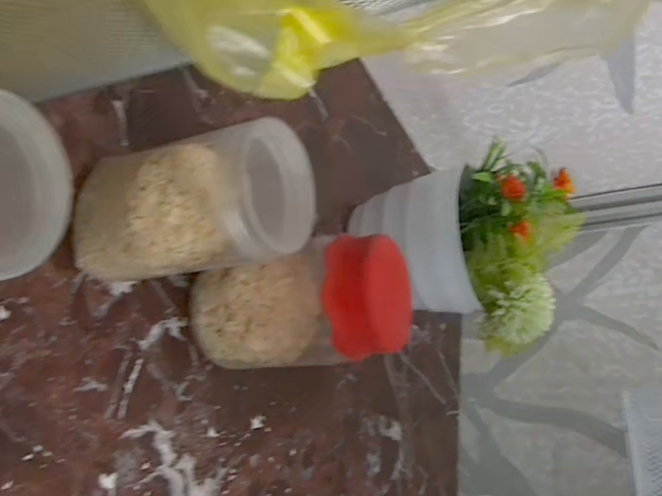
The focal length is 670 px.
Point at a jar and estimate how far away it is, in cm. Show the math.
Position in the image: (311, 307)
Edge pixels: (192, 323), (410, 286)
Span in the image = √((410 - 192)² + (323 - 286)²) = 221 px
True span ≈ 13.7 cm
Distance from the camera = focal length · true span / span in the image = 670 · 13.7 / 221 = 41.5 cm
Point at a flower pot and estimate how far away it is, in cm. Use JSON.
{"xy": [416, 213], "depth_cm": 59.6}
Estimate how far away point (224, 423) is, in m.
0.448
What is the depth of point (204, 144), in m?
0.338
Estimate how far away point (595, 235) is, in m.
0.918
